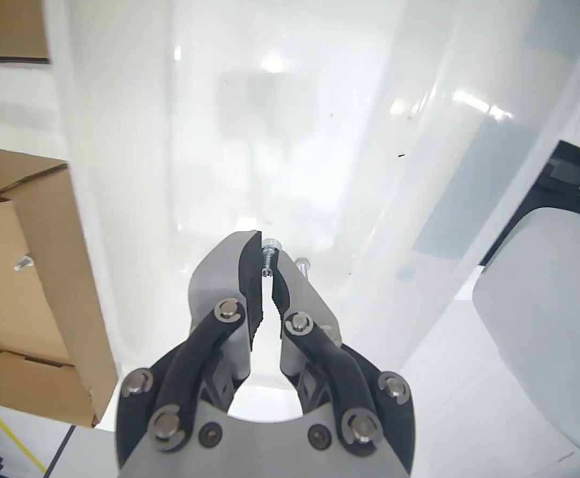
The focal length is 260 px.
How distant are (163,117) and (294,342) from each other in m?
0.181

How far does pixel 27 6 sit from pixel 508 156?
35.3cm

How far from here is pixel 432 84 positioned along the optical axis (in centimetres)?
17.9

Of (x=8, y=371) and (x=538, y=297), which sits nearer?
(x=538, y=297)

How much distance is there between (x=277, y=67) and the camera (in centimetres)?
17.0

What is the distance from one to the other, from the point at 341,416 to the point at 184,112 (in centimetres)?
19.8

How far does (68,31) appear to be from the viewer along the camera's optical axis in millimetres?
150

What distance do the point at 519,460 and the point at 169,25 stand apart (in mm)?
3937

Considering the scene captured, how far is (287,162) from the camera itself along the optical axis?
19.9cm

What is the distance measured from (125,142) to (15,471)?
4743mm

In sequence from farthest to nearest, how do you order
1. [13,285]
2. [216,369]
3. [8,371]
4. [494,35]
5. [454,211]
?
1. [8,371]
2. [13,285]
3. [454,211]
4. [494,35]
5. [216,369]

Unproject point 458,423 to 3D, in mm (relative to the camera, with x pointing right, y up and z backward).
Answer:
(1183, -1285, -1734)

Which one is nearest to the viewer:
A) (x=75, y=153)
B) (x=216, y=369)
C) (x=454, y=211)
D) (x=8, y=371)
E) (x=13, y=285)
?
(x=216, y=369)

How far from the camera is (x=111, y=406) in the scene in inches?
14.37

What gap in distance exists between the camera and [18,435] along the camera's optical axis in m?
1.795

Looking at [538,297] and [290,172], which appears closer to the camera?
[290,172]

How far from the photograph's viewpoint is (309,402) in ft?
0.265

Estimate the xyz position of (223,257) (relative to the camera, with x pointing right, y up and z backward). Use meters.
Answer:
(-0.027, -0.007, -0.101)

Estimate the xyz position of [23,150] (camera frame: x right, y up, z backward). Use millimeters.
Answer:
(-216, 74, -183)

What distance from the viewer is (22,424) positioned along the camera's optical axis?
66.65 inches

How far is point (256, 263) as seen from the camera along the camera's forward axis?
0.115 metres

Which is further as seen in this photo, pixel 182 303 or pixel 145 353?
pixel 145 353

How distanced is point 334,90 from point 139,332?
31.6 centimetres
